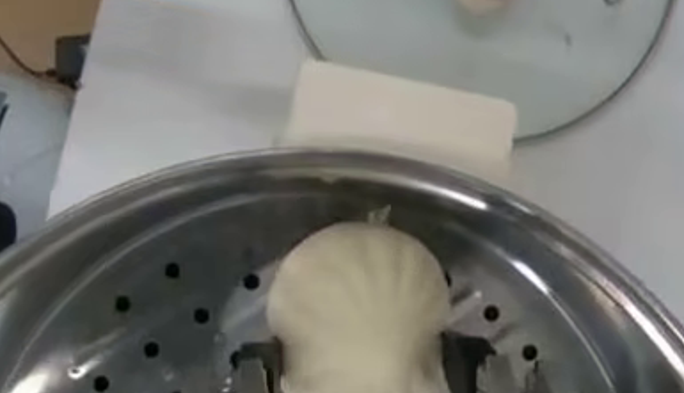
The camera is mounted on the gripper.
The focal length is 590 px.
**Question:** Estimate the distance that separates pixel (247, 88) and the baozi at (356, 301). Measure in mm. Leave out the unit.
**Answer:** 231

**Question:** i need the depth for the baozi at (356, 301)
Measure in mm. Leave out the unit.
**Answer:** 226

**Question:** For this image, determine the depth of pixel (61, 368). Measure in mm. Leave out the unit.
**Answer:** 237

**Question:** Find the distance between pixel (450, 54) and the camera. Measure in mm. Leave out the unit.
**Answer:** 409

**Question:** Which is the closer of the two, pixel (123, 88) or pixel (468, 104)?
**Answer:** pixel (468, 104)

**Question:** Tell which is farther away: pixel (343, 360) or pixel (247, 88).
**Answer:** pixel (247, 88)

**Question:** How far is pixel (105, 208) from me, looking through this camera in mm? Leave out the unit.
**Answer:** 209

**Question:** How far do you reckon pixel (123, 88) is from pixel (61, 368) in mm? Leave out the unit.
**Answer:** 233

